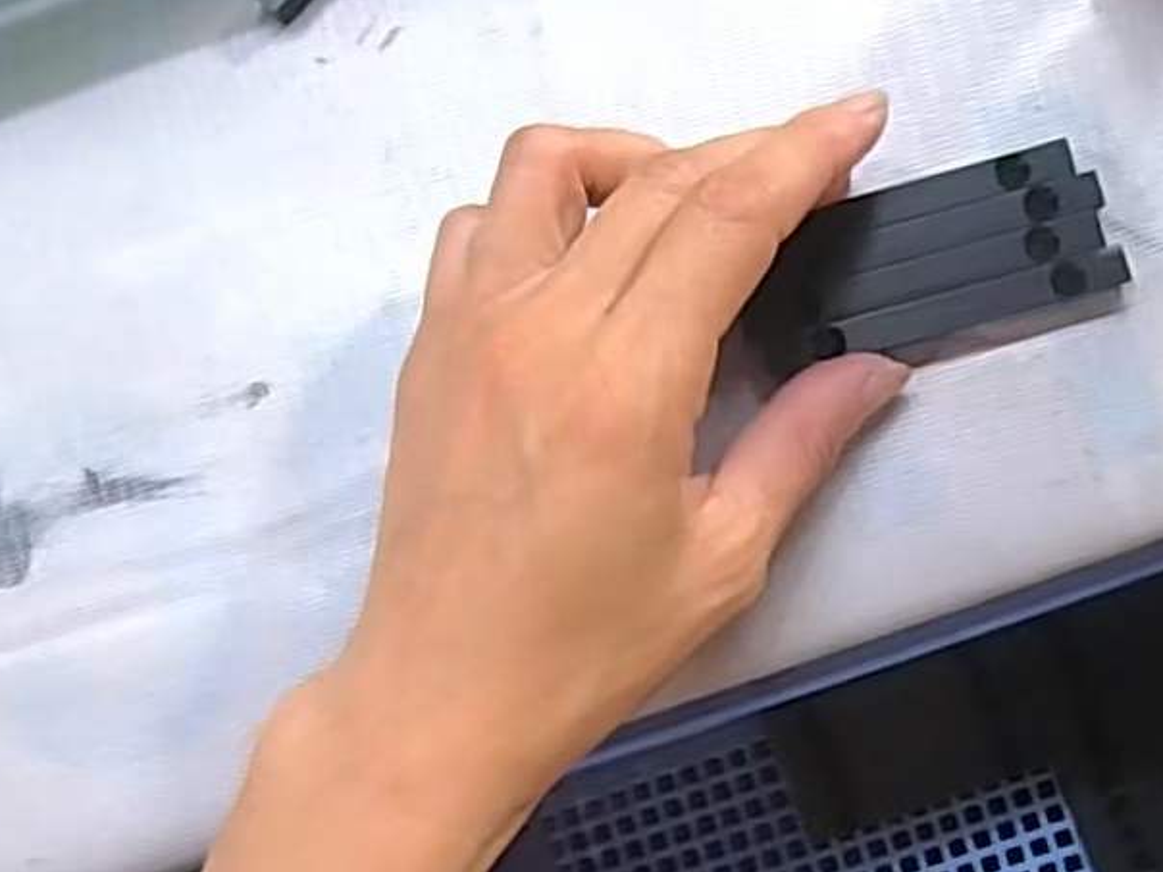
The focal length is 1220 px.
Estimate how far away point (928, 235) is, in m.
0.249
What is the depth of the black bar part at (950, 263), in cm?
25.2
